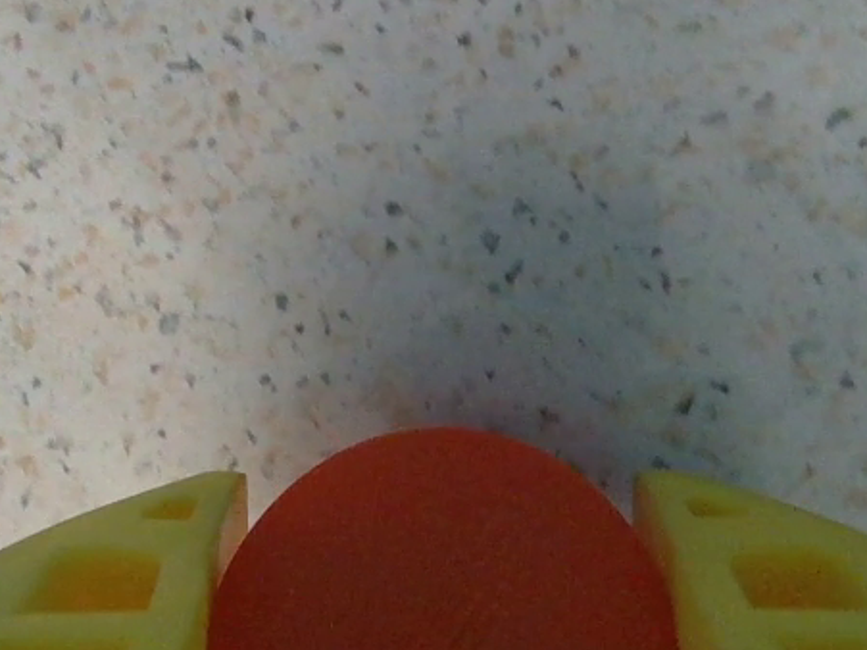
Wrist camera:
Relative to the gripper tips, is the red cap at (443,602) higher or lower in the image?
Lower.
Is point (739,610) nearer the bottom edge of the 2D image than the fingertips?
Yes.
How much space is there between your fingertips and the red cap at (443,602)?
Approximately 2.1cm.
